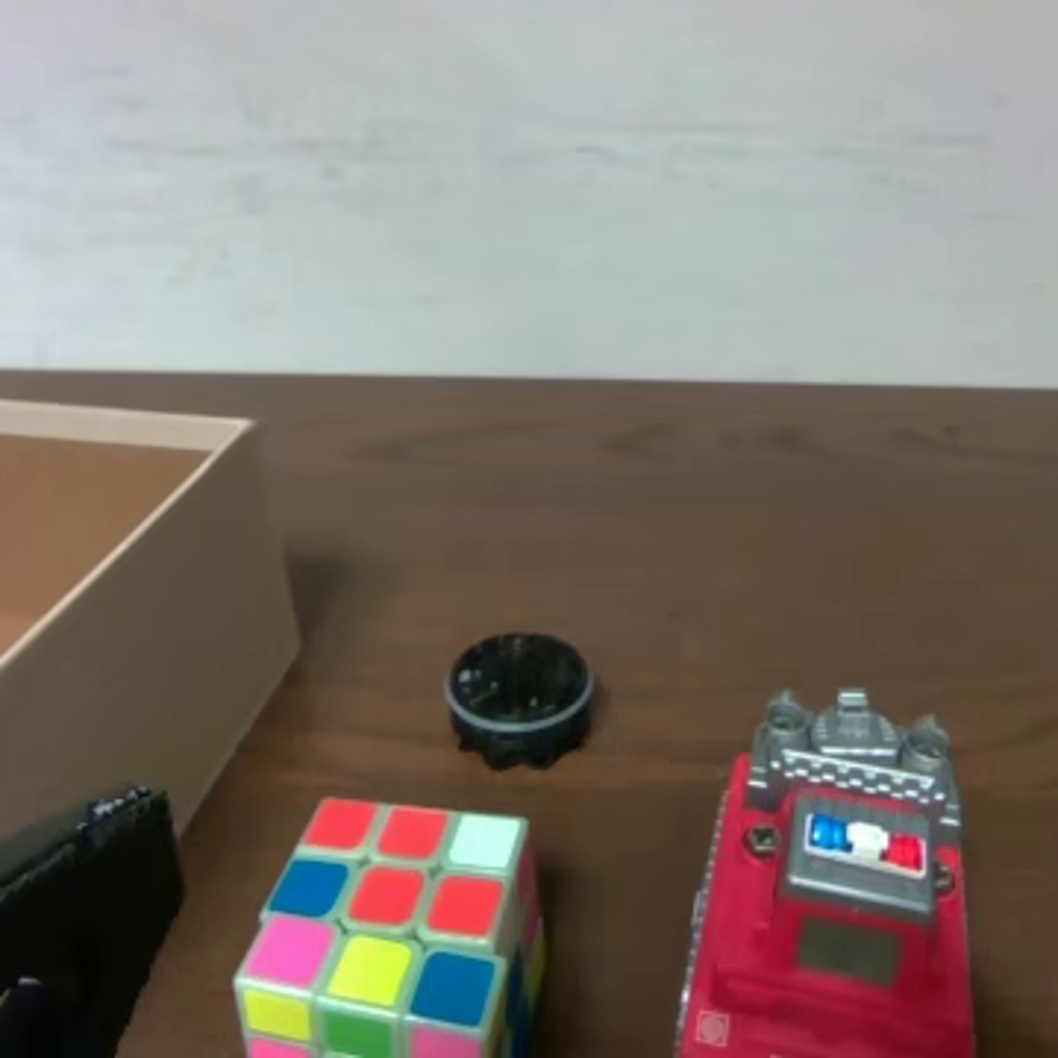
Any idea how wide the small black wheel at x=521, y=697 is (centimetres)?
Maybe 5.1 cm.
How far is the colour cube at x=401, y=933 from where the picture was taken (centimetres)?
Looks like 21.0 cm.
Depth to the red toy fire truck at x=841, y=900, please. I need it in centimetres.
I'd estimate 19.9 cm.
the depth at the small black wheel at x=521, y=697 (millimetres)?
339 mm from the camera.
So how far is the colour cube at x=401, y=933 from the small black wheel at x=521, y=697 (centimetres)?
Roughly 13.3 cm.
